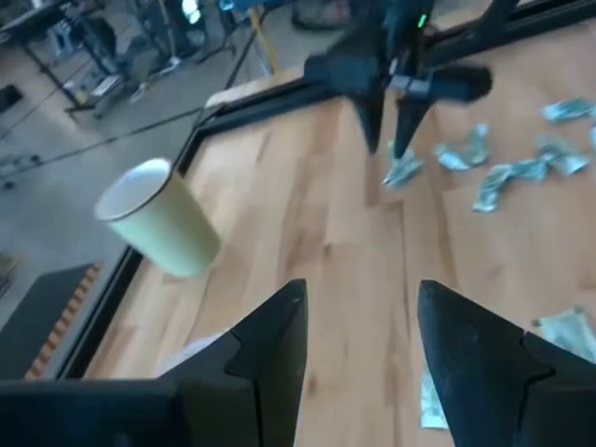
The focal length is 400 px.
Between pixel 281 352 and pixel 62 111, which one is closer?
pixel 281 352

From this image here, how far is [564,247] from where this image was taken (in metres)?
0.315

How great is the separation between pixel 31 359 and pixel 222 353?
2.314m

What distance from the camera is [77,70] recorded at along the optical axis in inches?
162.53

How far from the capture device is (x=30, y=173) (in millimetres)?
3834

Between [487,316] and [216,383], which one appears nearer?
[216,383]

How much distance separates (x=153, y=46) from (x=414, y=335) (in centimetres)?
424.2

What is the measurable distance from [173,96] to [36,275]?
6.444 ft

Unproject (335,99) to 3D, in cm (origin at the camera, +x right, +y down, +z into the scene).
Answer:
(6.2, -20.0, 65.1)

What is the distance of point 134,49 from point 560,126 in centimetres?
439.9

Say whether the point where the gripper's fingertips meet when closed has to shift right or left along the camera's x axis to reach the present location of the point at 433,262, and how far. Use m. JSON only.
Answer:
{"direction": "right", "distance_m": 0.107}

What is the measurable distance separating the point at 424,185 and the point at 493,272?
0.137 m

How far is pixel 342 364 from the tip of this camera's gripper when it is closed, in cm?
24.3

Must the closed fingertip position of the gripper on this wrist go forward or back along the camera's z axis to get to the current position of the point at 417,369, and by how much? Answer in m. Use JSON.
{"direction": "forward", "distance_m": 0.192}

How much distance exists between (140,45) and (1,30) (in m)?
1.115

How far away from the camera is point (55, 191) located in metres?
3.303

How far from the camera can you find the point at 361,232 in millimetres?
426

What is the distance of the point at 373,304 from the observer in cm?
35.8

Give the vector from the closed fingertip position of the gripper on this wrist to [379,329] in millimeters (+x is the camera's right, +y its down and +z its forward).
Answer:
(51, 71, 230)

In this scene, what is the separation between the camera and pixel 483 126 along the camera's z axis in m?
0.448

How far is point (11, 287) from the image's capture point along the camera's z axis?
2522mm

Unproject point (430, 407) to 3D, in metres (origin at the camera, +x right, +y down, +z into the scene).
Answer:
(0.093, 0.130, 0.274)

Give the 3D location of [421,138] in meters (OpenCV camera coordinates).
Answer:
(0.154, -0.106, 0.491)

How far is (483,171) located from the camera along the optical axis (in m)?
0.410

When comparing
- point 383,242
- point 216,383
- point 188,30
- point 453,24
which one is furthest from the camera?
point 188,30

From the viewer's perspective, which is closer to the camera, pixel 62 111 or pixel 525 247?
pixel 525 247

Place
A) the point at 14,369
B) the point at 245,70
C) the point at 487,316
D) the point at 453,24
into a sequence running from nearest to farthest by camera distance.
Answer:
the point at 487,316, the point at 453,24, the point at 14,369, the point at 245,70
